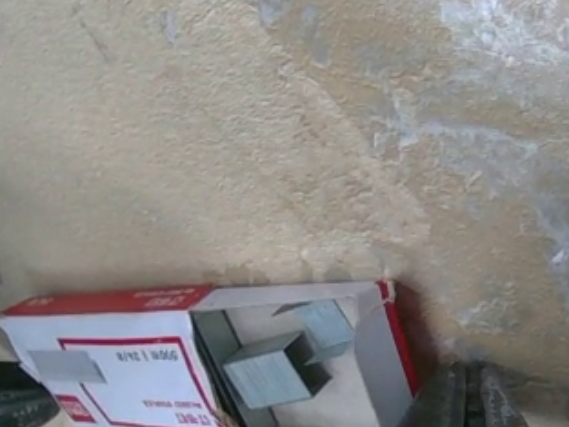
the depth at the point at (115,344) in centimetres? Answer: 18.9 centimetres.
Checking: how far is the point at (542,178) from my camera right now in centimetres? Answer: 11.8 centimetres.
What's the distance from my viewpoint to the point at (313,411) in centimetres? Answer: 17.8 centimetres.
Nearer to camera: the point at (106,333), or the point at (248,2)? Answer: The point at (248,2).
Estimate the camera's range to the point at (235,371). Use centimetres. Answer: 17.2 centimetres.
